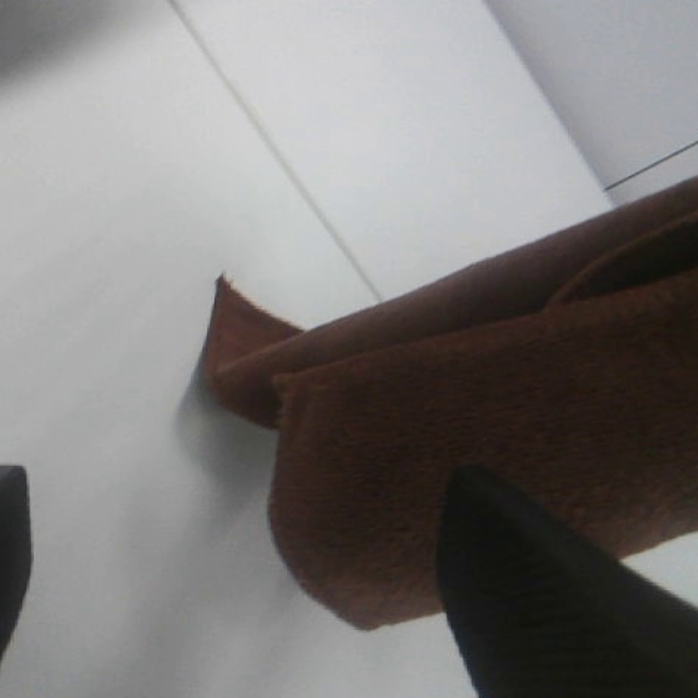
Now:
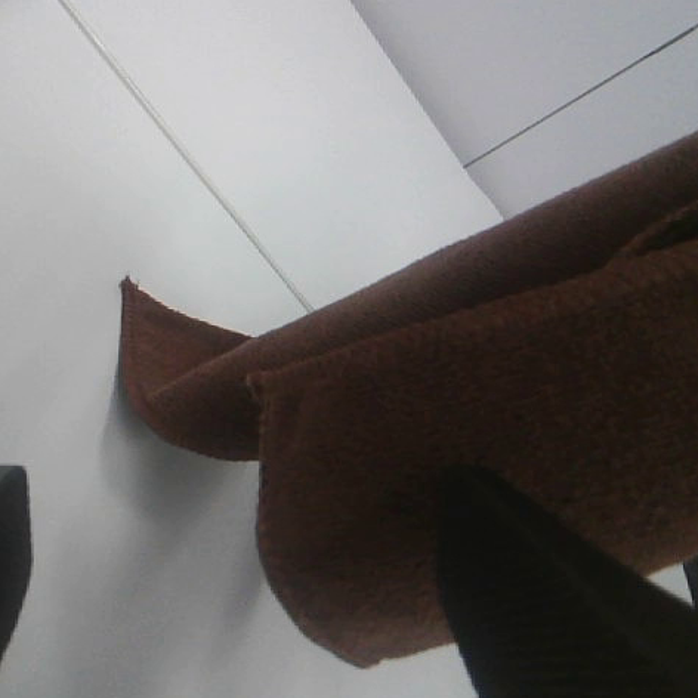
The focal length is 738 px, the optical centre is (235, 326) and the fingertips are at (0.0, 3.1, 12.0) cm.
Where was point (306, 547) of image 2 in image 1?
[304, 519]
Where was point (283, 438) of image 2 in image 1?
[293, 431]
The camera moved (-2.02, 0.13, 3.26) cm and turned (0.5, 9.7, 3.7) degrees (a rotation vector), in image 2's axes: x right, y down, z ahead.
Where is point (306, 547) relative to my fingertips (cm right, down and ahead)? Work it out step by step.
In image 1: (304, 519)
Lens distortion: small
With the camera's turn undone = (304, 519) rotated by (-0.5, -9.7, -3.7) degrees = (191, 525)
Parallax in x = 191 - 306 = -115 px
Pixels from centre = 191 - 235 = -44 px
Depth = (focal length × move right - pixels from centre × move ahead) / parallax = (738 × (-2.02) - (-44) × 3.26) / (-115) = (-1490.76 - (-143.44)) / (-115) = -1347.32 / (-115) = 11.7 cm
Right of the camera = (x - centre x) × depth / focal length = (306 - 235) × 11.7 / 738 = 1.1 cm
Down from the camera = (y - centre y) × depth / focal length = (547 - 326) × 11.7 / 738 = 3.5 cm
Offset = (right, down, depth) - fingertips = (1.1, 3.5, 11.7) - (0.0, 3.1, 12.0) = (1.1, 0.4, -0.3) cm
Between the fingers? yes
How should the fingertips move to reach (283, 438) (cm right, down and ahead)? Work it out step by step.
In image 1: (293, 431)
Lens distortion: small
With the camera's turn undone = (293, 431) rotated by (-0.5, -9.7, -3.7) degrees = (175, 438)
Parallax in x = 175 - 283 = -108 px
Pixels from centre = 175 - 235 = -60 px
Depth = (focal length × move right - pixels from centre × move ahead) / parallax = (738 × (-2.02) - (-60) × 3.26) / (-108) = (-1490.76 - (-195.6)) / (-108) = -1295.16 / (-108) = 12.0 cm
Right of the camera = (x - centre x) × depth / focal length = (283 - 235) × 12.0 / 738 = 0.8 cm
Down from the camera = (y - centre y) × depth / focal length = (438 - 326) × 12.0 / 738 = 1.8 cm
Offset = (right, down, depth) - fingertips = (0.8, 1.8, 12.0) - (0.0, 3.1, 12.0) = (0.8, -1.3, 0.0) cm
Between the fingers? maybe
